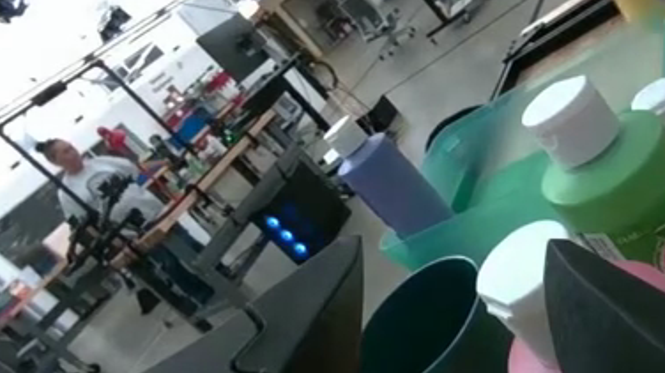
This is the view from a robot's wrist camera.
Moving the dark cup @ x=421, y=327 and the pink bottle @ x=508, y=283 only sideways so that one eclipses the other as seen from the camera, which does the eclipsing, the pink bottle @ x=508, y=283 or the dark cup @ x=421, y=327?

the pink bottle

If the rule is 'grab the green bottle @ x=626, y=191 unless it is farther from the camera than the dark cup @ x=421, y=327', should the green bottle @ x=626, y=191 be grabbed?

yes

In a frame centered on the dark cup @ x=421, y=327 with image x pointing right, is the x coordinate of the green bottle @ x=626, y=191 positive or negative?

positive

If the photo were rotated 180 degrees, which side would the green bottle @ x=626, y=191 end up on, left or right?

left

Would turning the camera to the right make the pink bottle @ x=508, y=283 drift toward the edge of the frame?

no

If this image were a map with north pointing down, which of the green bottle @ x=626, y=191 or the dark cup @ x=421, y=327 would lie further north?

the dark cup

